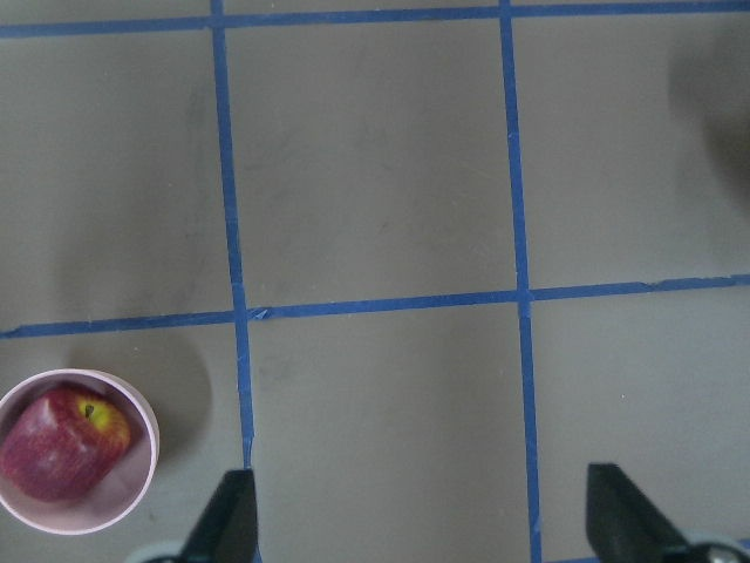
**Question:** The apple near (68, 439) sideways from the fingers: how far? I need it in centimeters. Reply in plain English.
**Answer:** Measured sideways from the fingers, the position of the apple near (68, 439) is 22.4cm left.

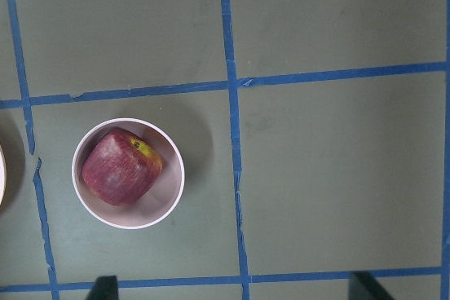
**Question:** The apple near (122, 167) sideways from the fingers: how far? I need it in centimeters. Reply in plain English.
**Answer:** Measured sideways from the fingers, the position of the apple near (122, 167) is 9.4cm left.

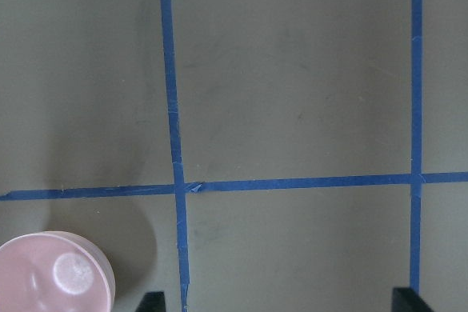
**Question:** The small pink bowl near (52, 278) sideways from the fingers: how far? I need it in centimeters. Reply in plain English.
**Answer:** Measured sideways from the fingers, the position of the small pink bowl near (52, 278) is 22.0cm left.

